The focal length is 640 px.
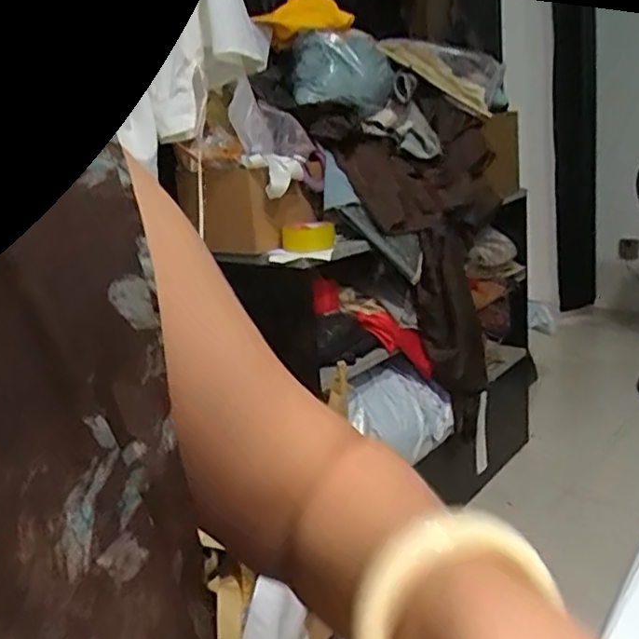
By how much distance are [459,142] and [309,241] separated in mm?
346

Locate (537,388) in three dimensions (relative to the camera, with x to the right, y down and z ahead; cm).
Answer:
(70.4, 22.4, 206.2)

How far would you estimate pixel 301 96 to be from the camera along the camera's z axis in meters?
1.140

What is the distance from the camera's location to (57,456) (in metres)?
0.185

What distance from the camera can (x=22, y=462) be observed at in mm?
177

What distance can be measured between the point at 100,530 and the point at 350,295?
1043 mm

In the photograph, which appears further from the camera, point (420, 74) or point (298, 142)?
point (420, 74)

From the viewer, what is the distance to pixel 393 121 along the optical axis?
45.20 inches

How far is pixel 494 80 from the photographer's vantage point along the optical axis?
1154 millimetres

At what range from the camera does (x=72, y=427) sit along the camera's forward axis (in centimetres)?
19.0

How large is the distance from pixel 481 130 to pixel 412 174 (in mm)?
140

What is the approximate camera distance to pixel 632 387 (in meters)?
1.982

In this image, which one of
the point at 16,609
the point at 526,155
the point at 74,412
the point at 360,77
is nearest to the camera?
the point at 16,609

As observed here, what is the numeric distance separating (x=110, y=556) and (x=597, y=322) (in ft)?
7.513

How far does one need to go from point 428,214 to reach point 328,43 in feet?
1.144

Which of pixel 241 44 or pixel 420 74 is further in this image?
pixel 420 74

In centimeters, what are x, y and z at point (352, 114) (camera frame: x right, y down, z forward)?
(5.7, -35.1, 109.3)

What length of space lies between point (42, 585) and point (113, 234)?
0.112m

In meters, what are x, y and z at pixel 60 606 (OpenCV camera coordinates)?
(-0.071, 0.079, 0.175)

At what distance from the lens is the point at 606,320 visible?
218.4cm

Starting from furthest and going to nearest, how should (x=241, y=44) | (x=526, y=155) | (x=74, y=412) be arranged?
(x=526, y=155)
(x=241, y=44)
(x=74, y=412)

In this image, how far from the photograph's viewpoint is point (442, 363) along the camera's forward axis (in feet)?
4.294

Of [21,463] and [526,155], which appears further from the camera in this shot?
[526,155]
